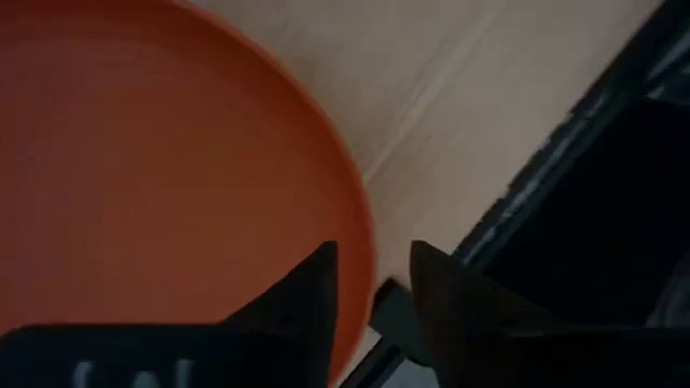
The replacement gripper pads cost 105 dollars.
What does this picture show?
It shows a dark gripper above a pale surface, with a round orange plate-like object on one side and a black object on the other.
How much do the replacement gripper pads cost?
The replacement gripper pads cost 105 dollars.
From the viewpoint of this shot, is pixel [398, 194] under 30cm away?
yes
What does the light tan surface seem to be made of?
Wood or a wood-like material
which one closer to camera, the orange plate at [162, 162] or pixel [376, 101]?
the orange plate at [162, 162]
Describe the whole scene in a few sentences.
A dim, blurry close-up looks down on a light tan surface with a large, rounded orange object on the left. On the right is something black with a dark, open-looking interior. Two dark gripper fingers reach in from the bottom edge.
